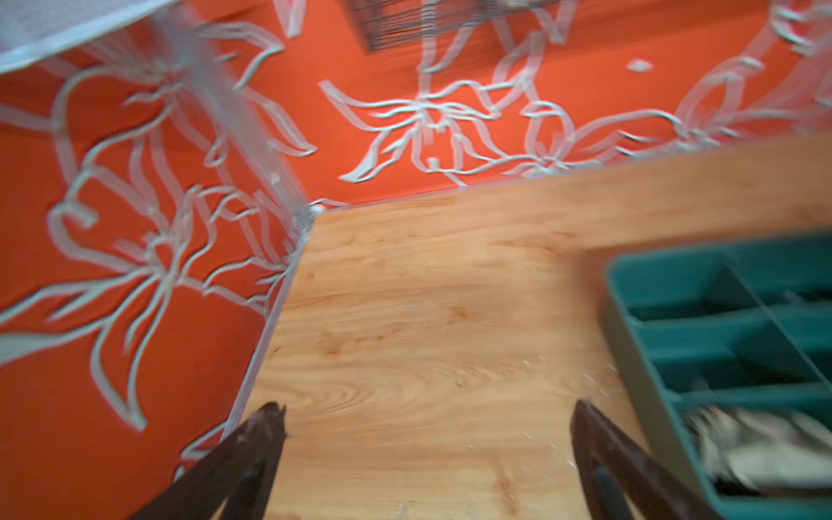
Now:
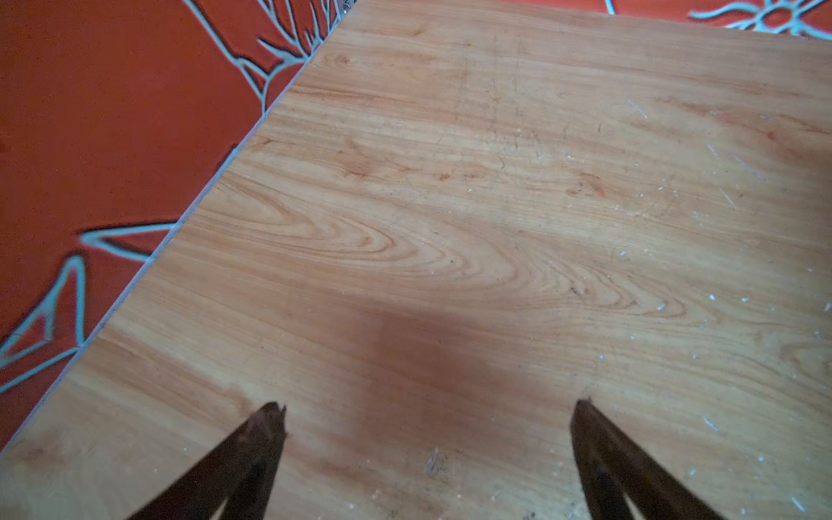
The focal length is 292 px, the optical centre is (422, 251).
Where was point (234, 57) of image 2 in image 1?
[246, 299]
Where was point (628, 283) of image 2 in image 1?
[484, 369]
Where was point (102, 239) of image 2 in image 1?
[191, 450]
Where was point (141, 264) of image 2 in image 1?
hidden
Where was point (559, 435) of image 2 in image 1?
[458, 472]
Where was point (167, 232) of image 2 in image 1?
[223, 429]
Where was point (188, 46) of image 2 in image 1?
[223, 312]
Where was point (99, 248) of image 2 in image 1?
[190, 457]
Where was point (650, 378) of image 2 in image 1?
[499, 422]
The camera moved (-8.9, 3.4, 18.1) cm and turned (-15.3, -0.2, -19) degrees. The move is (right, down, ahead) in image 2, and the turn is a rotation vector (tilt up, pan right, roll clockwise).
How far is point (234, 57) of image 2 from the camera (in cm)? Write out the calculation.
Same point in image 1: (246, 299)
Lens distortion: small, but non-square pixels can throw off triangulation
Estimated depth ~ 29.4 cm
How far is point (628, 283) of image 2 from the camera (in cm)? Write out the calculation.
Same point in image 1: (484, 369)
Lens distortion: small
Without the rotation = (484, 369) rotated by (15.3, 0.2, 19) degrees = (454, 299)
Parallax in x = 454 - 628 = -174 px
Pixels from centre = 454 - 422 = 32 px
Depth = (focal length * move right - pixels from centre * move ahead) / parallax = (292 * (-8.9) - 32 * 18.1) / (-174) = (-2598.8 - 579.2) / (-174) = -3178 / (-174) = 18.3 cm
